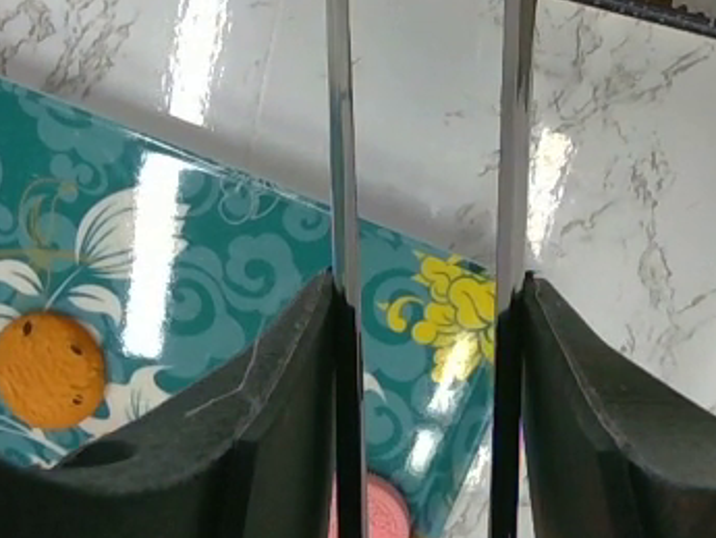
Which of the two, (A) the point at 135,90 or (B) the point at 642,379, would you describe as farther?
(A) the point at 135,90

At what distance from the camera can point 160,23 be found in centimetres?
27.0

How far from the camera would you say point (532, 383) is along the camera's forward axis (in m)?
0.117

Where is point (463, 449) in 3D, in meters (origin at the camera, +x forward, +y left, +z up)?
(0.290, -0.038, -0.063)

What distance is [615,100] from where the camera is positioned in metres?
0.259

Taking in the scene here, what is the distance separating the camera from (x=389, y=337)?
0.291 m

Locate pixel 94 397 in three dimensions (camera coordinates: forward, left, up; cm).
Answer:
(30.6, 9.3, -4.5)

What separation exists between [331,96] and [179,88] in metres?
0.052

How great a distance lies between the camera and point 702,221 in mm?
268

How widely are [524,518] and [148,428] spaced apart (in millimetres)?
251

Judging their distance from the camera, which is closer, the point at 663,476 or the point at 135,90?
the point at 663,476

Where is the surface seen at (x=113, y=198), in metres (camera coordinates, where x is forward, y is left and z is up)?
(0.287, 0.084, 0.025)

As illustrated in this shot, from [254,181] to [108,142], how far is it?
0.168 ft

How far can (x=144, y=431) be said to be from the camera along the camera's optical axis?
0.283ft

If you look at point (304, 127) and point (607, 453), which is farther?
point (304, 127)

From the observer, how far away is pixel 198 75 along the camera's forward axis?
274 millimetres

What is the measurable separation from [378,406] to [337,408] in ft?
0.574

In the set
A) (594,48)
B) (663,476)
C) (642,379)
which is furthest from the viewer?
(594,48)

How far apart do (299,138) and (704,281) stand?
0.489 ft

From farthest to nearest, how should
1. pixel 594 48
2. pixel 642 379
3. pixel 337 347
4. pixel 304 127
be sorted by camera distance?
pixel 304 127
pixel 594 48
pixel 337 347
pixel 642 379

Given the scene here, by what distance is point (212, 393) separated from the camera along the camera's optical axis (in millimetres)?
97

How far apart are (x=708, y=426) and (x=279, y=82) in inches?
8.48

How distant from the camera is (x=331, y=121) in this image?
10.69 inches
